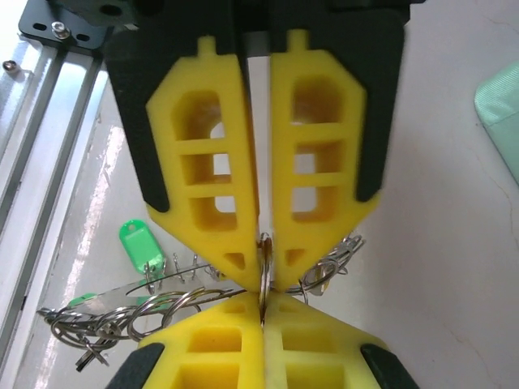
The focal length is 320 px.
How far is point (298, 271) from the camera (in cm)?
8.2
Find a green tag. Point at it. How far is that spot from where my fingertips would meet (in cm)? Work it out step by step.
Where the fingertips would meet: pixel (262, 308), depth ≈ 9.4 cm
Green tag: pixel (138, 239), depth ≈ 24.4 cm
Forward = object depth - fingertip depth = 24.4 - 9.4 = 15.0 cm
Right of the fingertips ≈ -9.3 cm
Down from the fingertips ≈ 0.1 cm
Distance = √(forward² + right² + down²) = √(15.0² + (-9.3)² + 0.1²) = 17.6 cm
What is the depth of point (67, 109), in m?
0.265
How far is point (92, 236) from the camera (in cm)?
24.6
